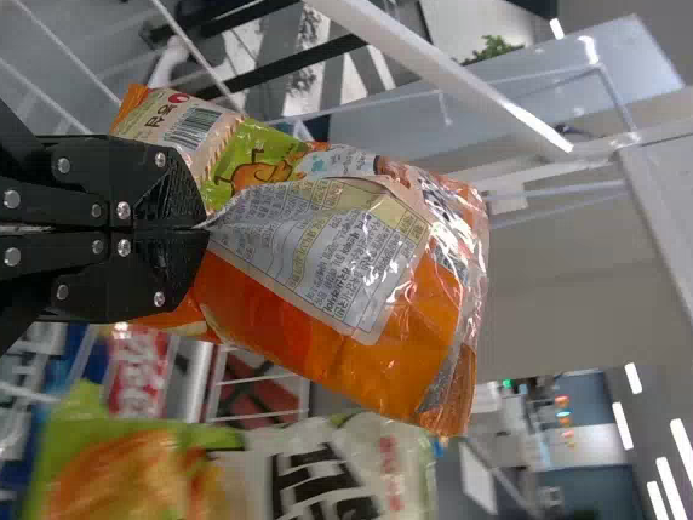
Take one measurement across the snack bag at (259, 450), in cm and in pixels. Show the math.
True size ≈ 20.7 cm
Endpoints: (40, 450), (430, 450)
Size in pixels = 430 − 40 = 390 px
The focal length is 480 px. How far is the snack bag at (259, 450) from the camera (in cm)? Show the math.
Distance from the camera = focal length × true size ÷ size in pixels = 480 × 20.7 ÷ 390 = 25.5 cm
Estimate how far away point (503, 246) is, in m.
1.546
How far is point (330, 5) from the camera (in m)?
0.262
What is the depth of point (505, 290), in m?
1.480
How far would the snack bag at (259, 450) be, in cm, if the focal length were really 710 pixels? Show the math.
Distance from the camera = focal length × true size ÷ size in pixels = 710 × 20.7 ÷ 390 = 37.7 cm
